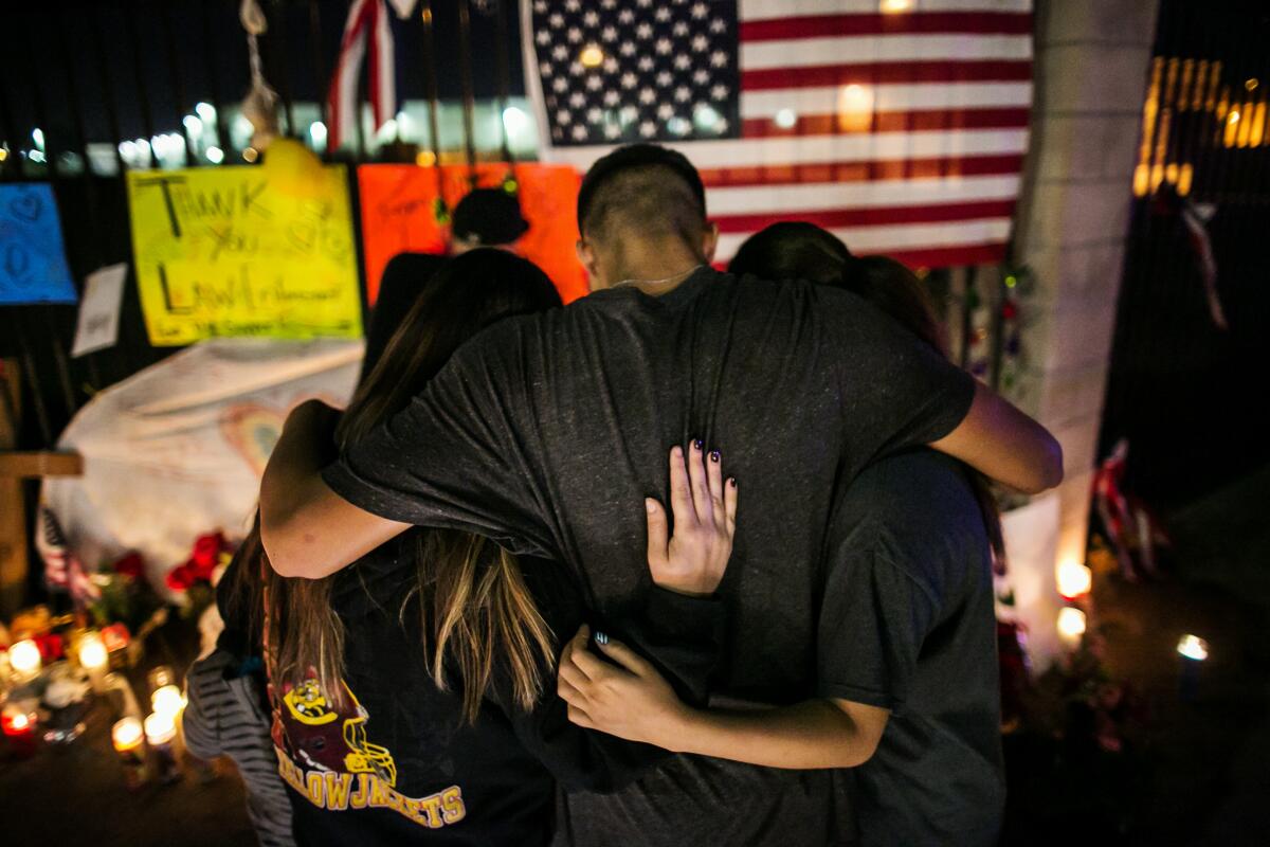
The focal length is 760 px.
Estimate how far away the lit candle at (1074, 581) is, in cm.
387.5
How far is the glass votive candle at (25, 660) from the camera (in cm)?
363.7
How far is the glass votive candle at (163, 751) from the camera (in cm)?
330.9
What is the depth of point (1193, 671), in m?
3.580
